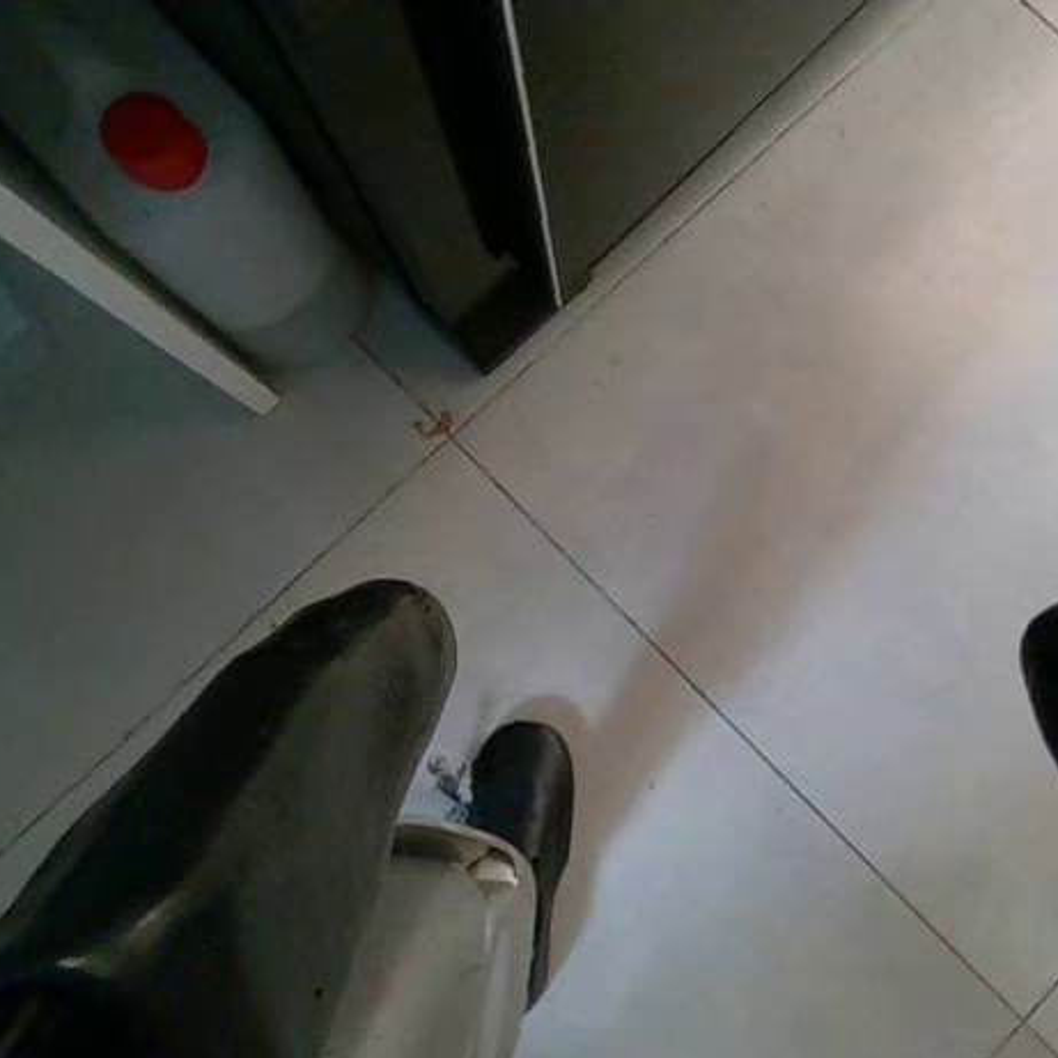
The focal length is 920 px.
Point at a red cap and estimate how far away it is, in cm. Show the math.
Position in the image: (182, 170)
Edge pixels: (124, 171), (182, 113)
Size in the image = sqrt((182 - 124)^2 + (171 - 113)^2) = 82 px
True size ≈ 4.3 cm
Depth = focal length * true size / size in the image = 920 * 4.3 / 82 = 48.2 cm
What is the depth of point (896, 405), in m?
0.703
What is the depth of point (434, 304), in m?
0.605
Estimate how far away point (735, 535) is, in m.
0.685
